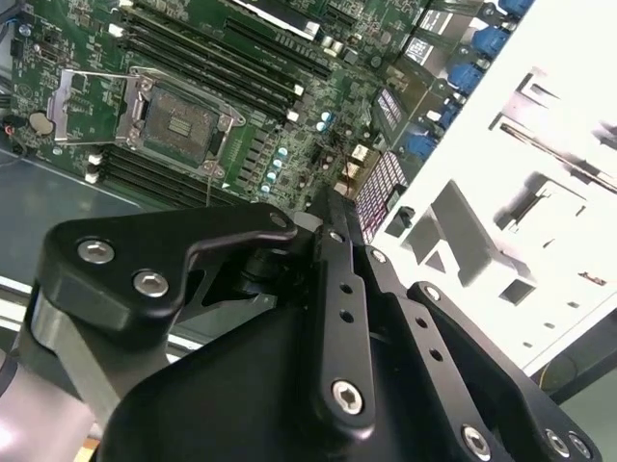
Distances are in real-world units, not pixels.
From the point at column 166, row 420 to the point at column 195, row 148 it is 32 cm.
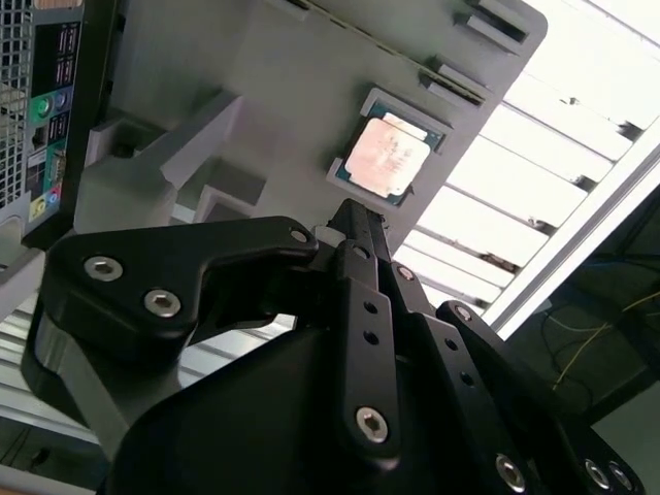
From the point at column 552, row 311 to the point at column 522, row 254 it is 123 cm.
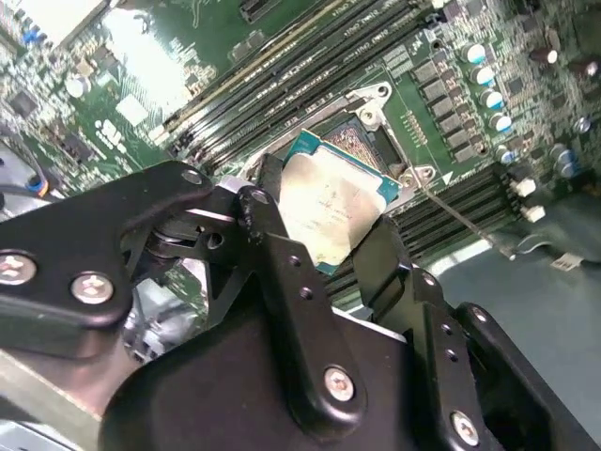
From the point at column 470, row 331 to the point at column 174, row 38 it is 18 cm.
